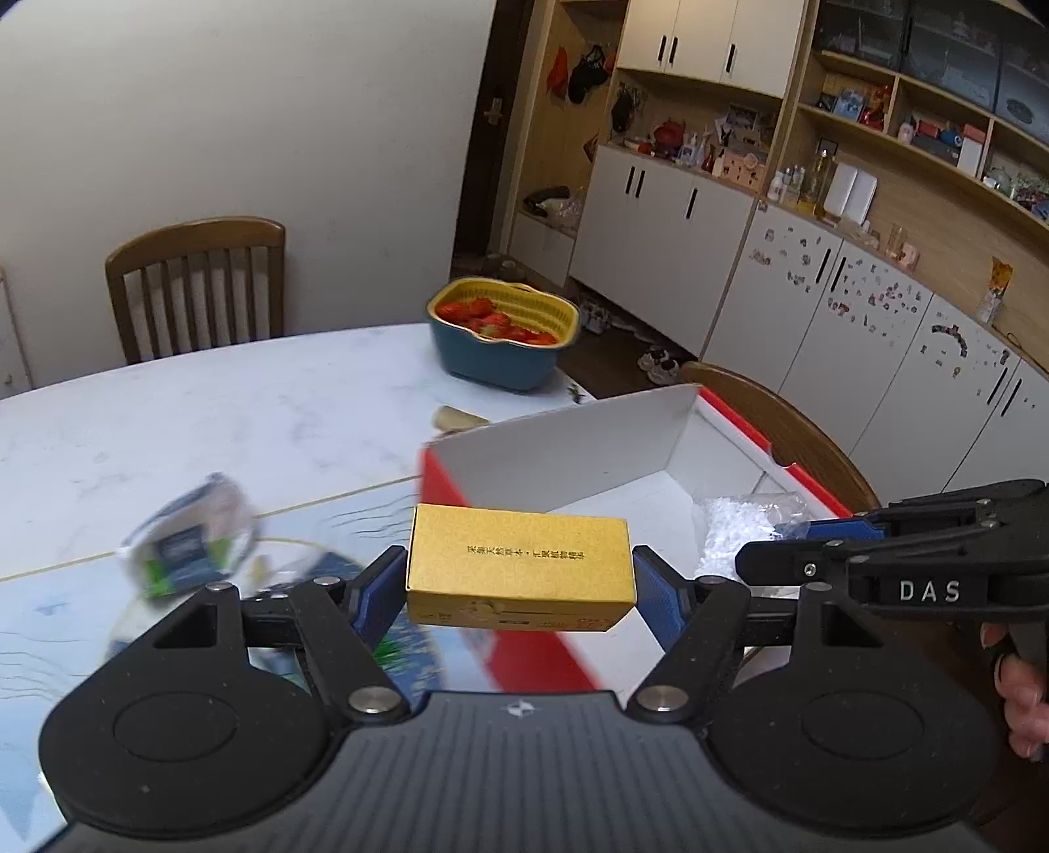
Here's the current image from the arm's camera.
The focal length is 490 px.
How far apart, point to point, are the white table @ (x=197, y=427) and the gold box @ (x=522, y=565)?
44.3 cm

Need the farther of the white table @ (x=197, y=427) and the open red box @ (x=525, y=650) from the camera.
the white table

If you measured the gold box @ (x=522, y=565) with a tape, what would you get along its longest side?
6.6 cm

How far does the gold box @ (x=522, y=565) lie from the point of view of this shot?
13.8 cm

